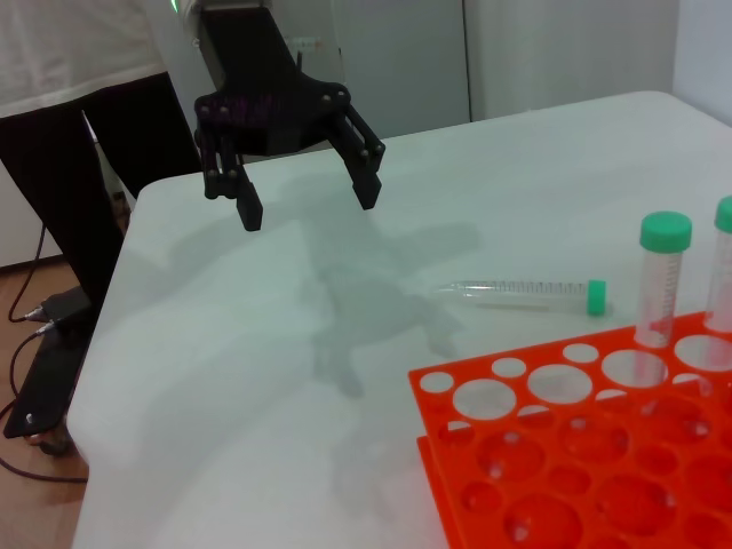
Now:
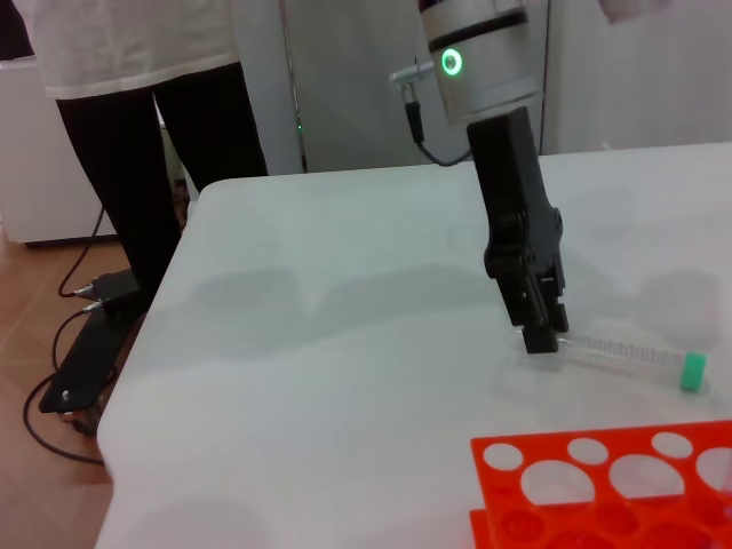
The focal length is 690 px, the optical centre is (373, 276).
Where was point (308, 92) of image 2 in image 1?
hidden
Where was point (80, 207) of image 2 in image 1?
[19, 231]
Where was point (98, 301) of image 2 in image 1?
[50, 322]
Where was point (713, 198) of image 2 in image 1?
[619, 144]
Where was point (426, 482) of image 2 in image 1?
[377, 422]
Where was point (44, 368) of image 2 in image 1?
[4, 397]
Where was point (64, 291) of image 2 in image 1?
[14, 316]
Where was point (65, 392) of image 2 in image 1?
[29, 415]
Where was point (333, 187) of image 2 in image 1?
[267, 174]
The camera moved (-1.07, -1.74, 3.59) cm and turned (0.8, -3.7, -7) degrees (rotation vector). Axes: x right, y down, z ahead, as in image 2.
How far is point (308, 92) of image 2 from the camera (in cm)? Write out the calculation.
In image 1: hidden, so can't triangulate
Estimated depth ≈ 183.1 cm
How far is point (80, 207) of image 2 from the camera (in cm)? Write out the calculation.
In image 1: (19, 231)
Lens distortion: small
Corrected for the turn = (19, 231) rotated by (-0.8, 3.7, 7) degrees = (81, 203)
Parallax in y = 203 - 207 = -4 px, too small to triangulate
Estimated depth ≈ 231.1 cm
